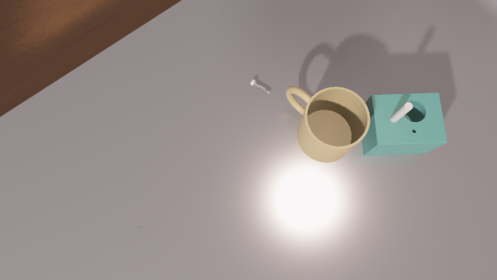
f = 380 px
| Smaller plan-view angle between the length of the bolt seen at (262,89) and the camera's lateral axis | 35 deg |
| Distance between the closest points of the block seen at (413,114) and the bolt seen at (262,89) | 0.130 m |
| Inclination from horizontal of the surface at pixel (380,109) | 0 deg |
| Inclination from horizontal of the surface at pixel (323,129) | 0 deg |
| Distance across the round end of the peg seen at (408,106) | 0.009 m |
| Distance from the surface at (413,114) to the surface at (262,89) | 0.209 m |
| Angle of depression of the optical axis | 75 deg |
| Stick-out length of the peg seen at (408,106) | 0.047 m |
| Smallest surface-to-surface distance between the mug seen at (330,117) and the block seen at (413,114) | 0.012 m |
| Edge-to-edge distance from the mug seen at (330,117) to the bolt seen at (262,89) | 0.037 m |
